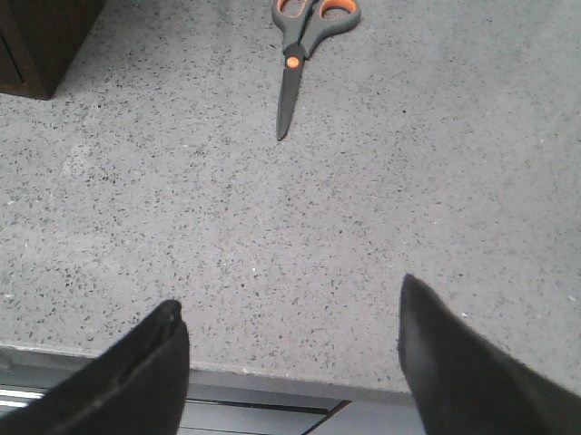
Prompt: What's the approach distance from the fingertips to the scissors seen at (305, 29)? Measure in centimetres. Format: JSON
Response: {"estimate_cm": 33.3}

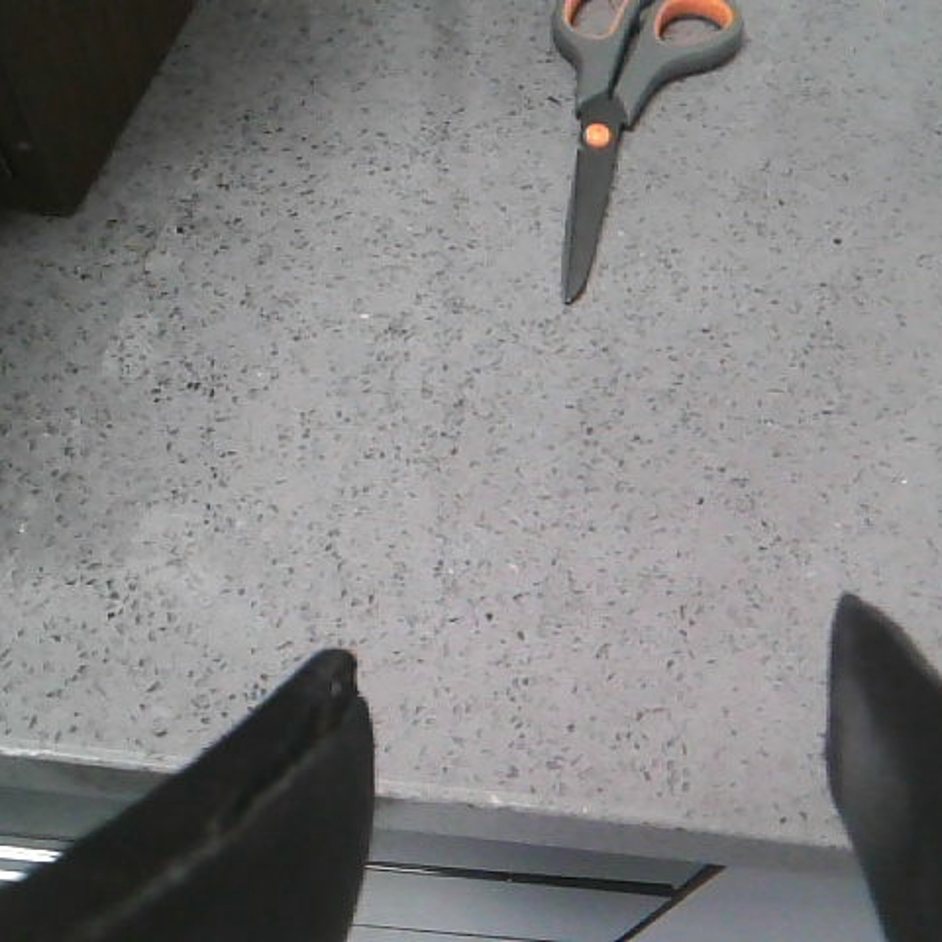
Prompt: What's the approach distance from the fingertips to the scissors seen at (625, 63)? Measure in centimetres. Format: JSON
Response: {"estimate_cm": 32.8}

